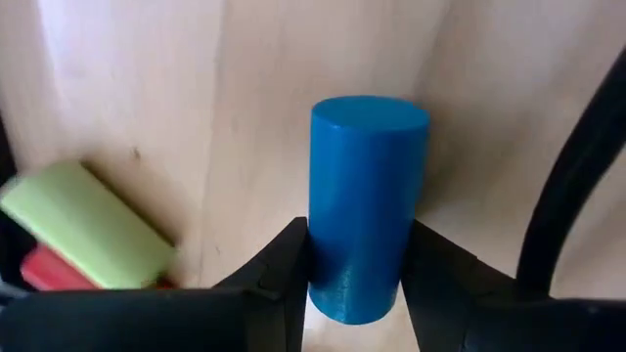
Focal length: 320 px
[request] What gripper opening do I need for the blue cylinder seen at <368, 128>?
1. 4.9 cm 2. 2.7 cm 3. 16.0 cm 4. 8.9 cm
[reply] 2. 2.7 cm
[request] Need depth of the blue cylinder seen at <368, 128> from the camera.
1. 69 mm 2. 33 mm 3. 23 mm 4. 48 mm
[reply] 1. 69 mm
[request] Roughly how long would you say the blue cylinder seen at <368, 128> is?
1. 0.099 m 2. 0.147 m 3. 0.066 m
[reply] 3. 0.066 m
